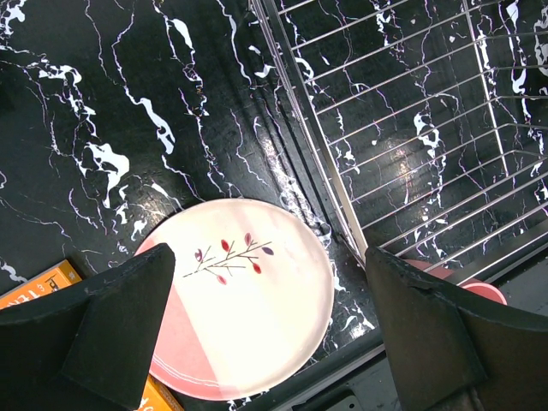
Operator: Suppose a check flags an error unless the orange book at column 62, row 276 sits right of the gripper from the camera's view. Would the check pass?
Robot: no
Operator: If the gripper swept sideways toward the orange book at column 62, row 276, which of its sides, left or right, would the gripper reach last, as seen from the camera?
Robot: left
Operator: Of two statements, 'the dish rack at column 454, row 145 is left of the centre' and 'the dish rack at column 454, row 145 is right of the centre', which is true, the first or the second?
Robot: the second
